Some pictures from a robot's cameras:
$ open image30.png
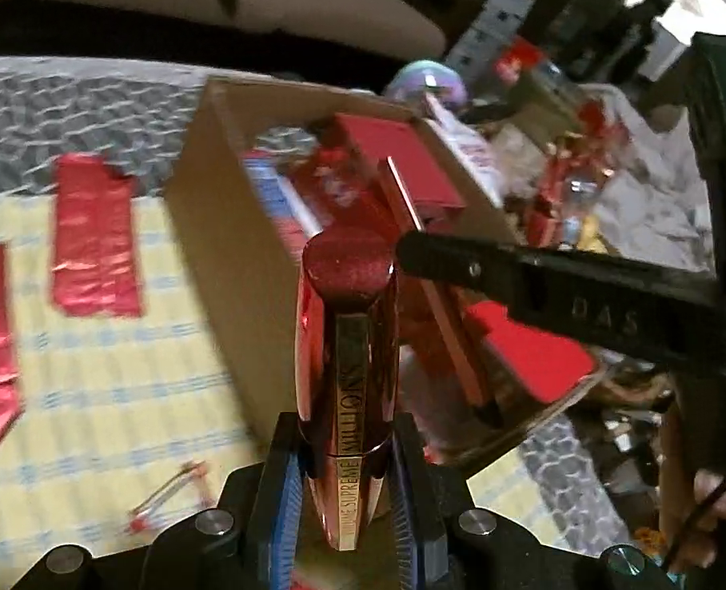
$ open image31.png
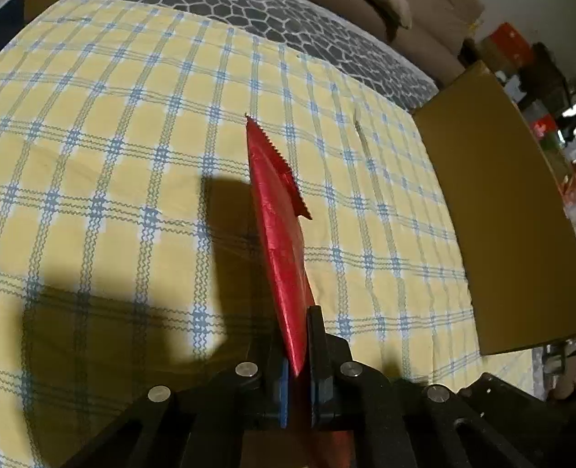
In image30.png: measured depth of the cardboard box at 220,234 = 348 mm
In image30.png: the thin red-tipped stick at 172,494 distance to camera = 289 mm
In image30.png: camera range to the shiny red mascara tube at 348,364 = 86 mm
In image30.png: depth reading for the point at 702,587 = 134 mm
